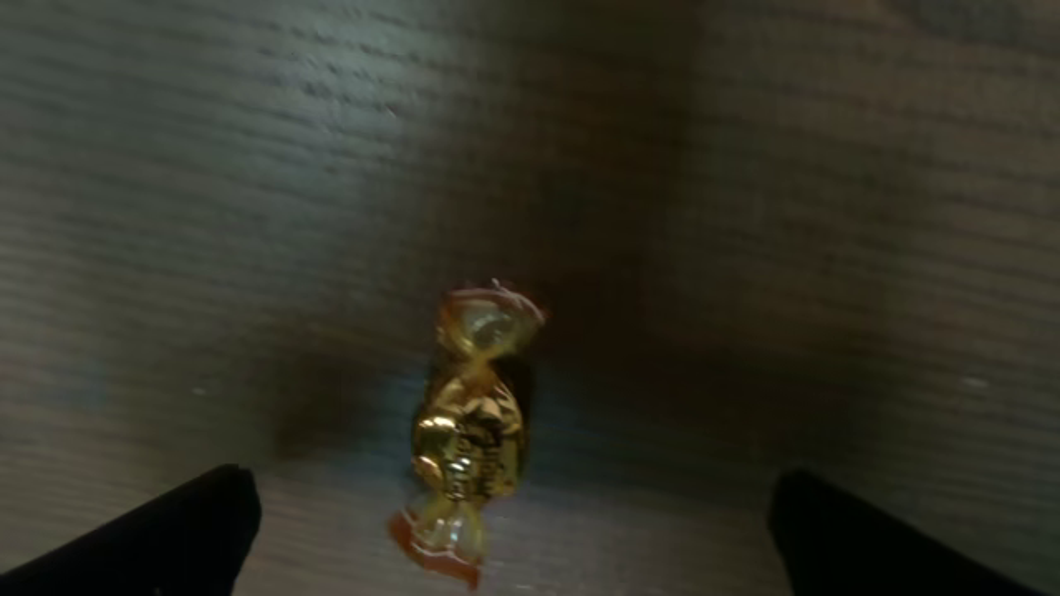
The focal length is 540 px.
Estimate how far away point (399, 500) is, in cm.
11.5
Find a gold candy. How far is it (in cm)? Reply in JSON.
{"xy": [467, 434], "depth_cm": 9.1}
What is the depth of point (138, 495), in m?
0.116
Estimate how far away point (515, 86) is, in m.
0.087
